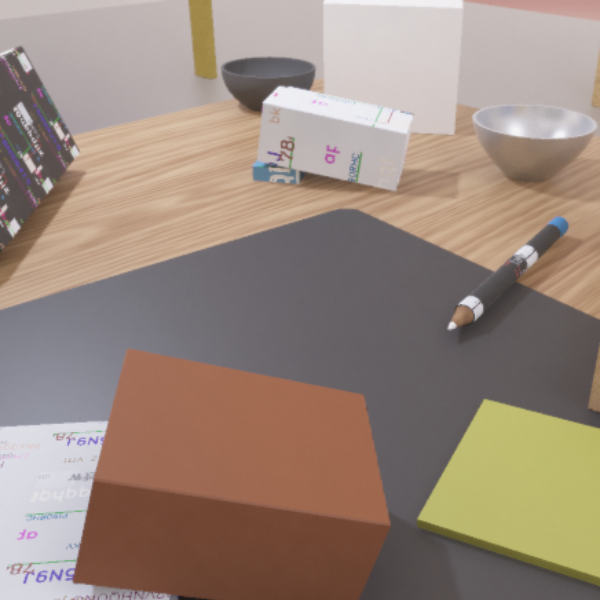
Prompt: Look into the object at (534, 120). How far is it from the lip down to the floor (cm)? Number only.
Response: 3.6

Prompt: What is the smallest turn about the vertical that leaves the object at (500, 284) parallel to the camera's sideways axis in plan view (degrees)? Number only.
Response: 54

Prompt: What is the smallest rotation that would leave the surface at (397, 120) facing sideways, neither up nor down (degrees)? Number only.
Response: 81

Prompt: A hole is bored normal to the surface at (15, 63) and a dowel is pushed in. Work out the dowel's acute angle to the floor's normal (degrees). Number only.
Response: 70

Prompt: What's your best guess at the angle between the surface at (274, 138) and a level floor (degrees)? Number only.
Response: 90

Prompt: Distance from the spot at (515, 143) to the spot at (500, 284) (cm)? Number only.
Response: 16.2

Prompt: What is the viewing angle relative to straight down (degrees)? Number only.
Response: 62

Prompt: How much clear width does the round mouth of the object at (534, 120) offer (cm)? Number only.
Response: 8.1

